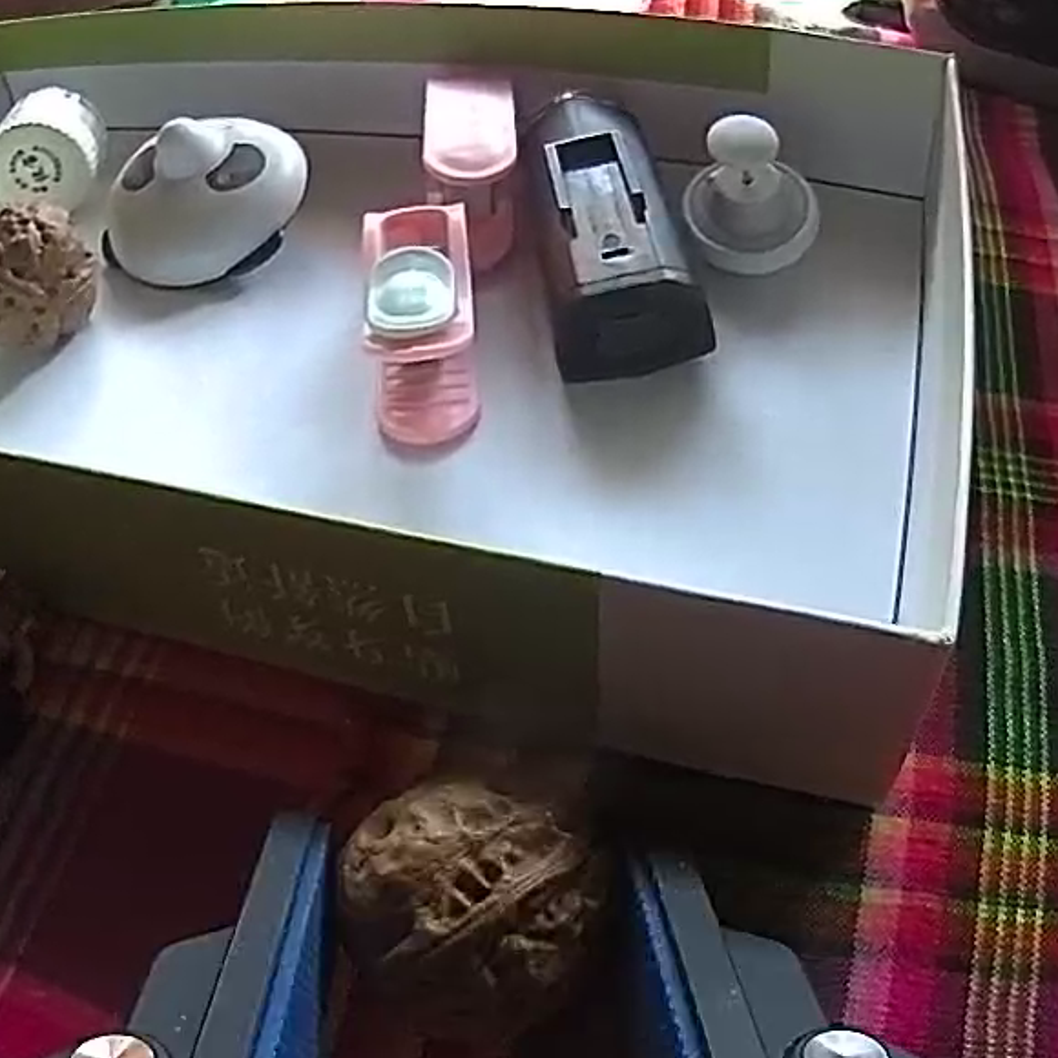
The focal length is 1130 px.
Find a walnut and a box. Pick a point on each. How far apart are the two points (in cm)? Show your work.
Walnut: pixel (467, 912), depth ≈ 10.5 cm
Box: pixel (765, 675), depth ≈ 11.9 cm
Difference in the image plane ≈ 3.9 cm
Depth difference = 11.9 - 10.5 = 1.4 cm
Total distance = √(difference in the image plane² + depth difference²) = √(3.9² + 1.4²) = 4.1 cm
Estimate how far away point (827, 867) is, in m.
0.13
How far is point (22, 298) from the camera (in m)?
0.19
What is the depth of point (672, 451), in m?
0.18
